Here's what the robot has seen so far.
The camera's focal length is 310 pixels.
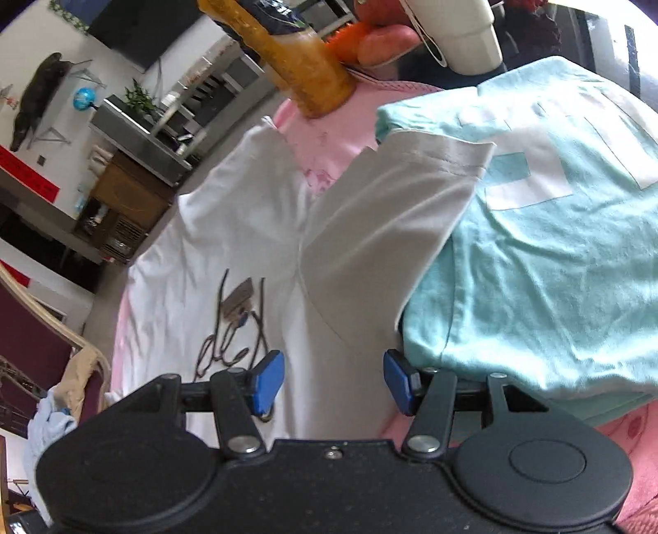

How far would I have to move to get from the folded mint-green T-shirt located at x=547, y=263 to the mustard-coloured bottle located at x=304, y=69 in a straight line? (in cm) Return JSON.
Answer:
{"value_cm": 35.1}
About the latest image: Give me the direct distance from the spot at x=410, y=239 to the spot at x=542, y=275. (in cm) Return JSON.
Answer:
{"value_cm": 6.7}
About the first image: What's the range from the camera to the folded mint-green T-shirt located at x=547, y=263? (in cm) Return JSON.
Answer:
{"value_cm": 10.7}
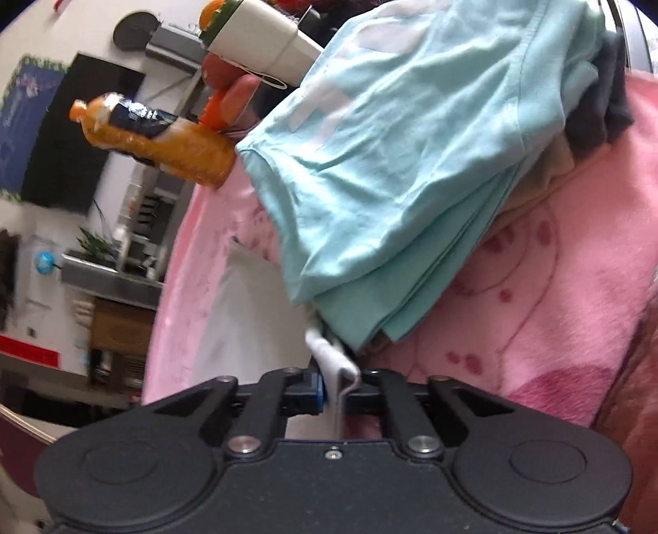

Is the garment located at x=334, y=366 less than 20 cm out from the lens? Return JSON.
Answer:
{"value": true}
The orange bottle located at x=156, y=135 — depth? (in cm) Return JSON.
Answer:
{"value_cm": 34.0}
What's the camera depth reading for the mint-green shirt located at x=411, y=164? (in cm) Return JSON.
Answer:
{"value_cm": 11.2}
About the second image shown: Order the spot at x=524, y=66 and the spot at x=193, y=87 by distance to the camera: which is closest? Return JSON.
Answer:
{"value": "spot at x=524, y=66"}
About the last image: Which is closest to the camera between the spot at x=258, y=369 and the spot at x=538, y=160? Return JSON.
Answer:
{"value": "spot at x=538, y=160"}
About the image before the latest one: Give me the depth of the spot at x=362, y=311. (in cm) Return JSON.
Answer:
{"value_cm": 18.4}
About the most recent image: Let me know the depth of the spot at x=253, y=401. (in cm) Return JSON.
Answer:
{"value_cm": 7.5}
